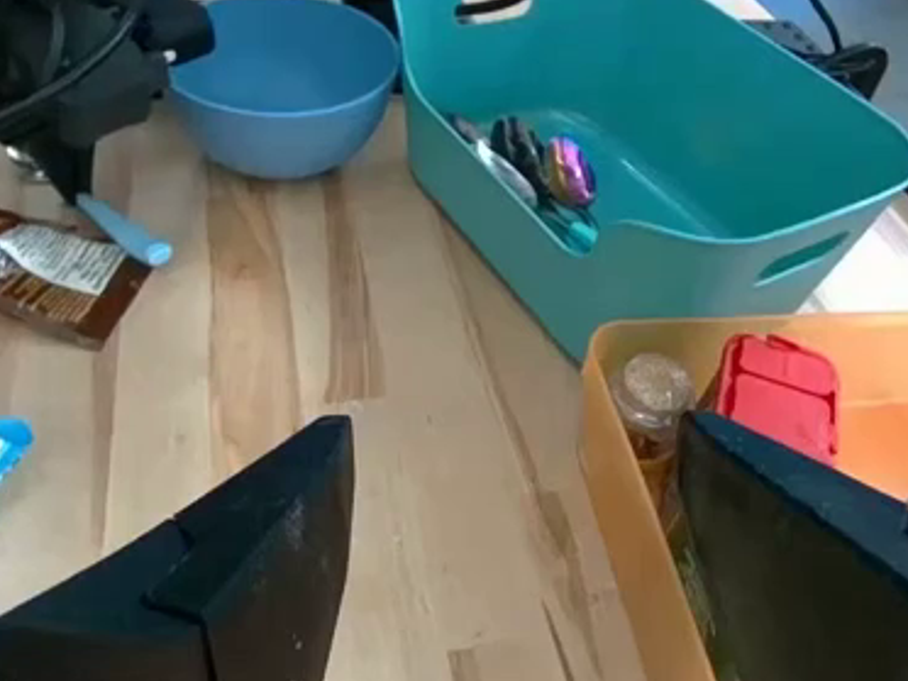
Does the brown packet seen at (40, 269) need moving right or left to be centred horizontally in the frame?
right
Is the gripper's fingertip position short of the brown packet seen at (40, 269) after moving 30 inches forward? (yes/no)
No.
